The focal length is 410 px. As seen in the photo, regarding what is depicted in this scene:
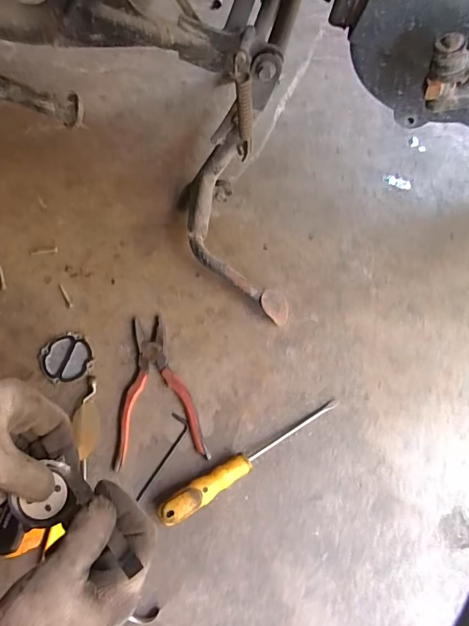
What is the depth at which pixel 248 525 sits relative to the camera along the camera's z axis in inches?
17.73

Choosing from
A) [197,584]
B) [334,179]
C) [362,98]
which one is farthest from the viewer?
[362,98]

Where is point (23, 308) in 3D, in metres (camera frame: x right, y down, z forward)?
(-0.284, -0.005, 0.535)

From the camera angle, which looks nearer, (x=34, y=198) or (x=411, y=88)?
(x=411, y=88)

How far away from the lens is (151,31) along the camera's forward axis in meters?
0.42

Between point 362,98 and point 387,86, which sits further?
point 362,98

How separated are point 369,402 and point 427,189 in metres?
0.37

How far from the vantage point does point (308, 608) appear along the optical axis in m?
0.42

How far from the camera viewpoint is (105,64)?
739 millimetres

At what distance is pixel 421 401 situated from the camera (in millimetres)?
535

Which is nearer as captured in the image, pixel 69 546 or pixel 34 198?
pixel 69 546

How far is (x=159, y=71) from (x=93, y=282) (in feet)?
1.41

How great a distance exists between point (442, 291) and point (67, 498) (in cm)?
54.9

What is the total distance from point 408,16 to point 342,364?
36.3cm

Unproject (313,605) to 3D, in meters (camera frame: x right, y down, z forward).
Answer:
(0.082, 0.309, 0.426)

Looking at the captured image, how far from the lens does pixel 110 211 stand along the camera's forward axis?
0.61 m

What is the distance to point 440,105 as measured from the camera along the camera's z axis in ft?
1.03

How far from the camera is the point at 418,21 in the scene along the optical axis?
304 millimetres

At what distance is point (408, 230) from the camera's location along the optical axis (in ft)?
2.13

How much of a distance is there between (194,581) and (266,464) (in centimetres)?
14.5

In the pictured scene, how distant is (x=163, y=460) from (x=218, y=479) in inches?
2.75

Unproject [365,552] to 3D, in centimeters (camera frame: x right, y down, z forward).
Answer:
(14.3, 26.6, 45.5)

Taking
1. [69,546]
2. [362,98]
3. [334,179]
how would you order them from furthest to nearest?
[362,98], [334,179], [69,546]
